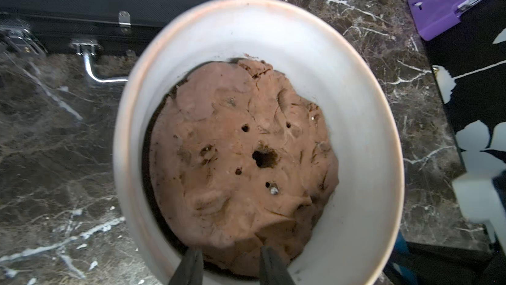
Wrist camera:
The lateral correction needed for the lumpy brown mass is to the right.
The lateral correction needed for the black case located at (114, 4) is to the left.
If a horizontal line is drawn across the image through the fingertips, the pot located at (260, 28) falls above it.
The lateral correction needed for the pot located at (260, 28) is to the right.
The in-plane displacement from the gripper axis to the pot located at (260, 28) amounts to 0.025 m right and 0.089 m up.
